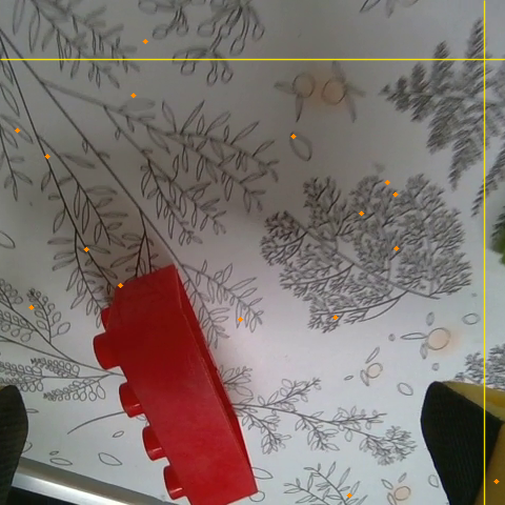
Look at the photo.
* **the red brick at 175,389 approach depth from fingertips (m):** 0.008
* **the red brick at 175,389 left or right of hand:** left
